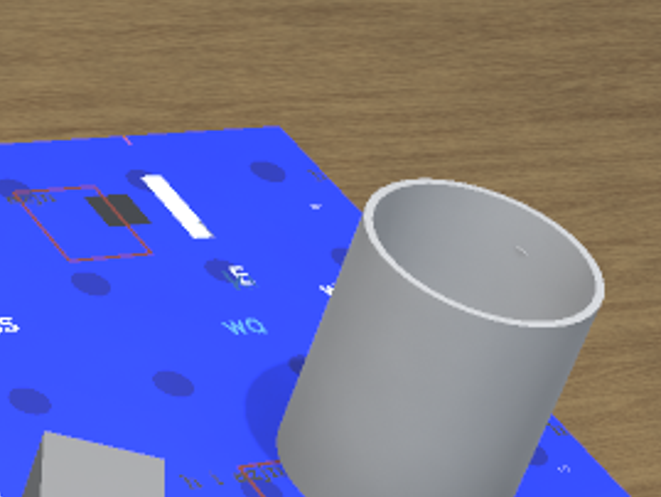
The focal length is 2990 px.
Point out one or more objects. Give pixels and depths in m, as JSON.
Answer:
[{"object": "mug", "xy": [431, 372], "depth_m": 0.952}]

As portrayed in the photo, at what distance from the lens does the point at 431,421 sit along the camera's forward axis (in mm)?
961

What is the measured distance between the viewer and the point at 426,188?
3.287 ft

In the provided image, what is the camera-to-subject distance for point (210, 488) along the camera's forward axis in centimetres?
98.0

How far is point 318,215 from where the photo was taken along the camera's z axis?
115.1 centimetres

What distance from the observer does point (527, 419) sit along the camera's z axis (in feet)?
3.189

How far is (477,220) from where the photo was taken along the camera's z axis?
1013mm
